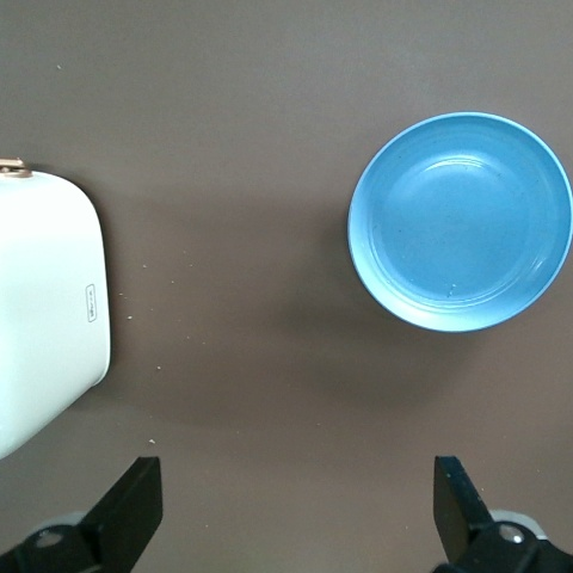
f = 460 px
Question: Pick the nearer of the blue plate and the white toaster.
Answer: the white toaster

Question: the blue plate how wide
Answer in centimeters.
Answer: about 19.8 cm

Question: Let me check the distance from the blue plate near (462, 221) to the white toaster near (26, 309). Answer in centimeters.
Answer: about 37.8 cm

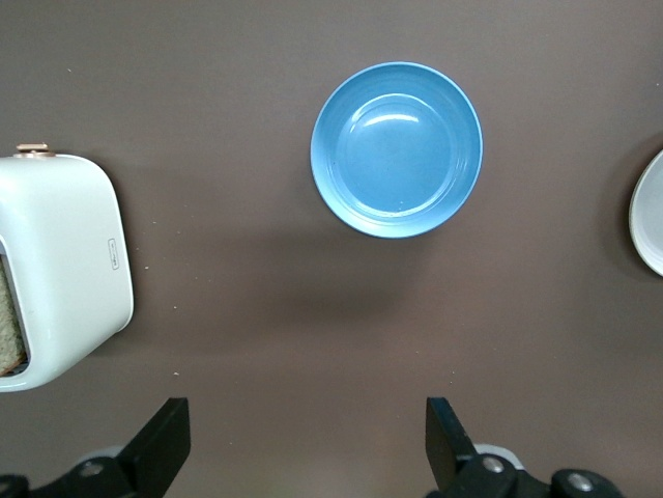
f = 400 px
Question: Pick the nearer of the blue plate and the white toaster.
Answer: the white toaster

Question: Let me check the distance from the blue plate near (398, 149) to the white toaster near (62, 270). Answer in centimeters.
Answer: about 38.3 cm

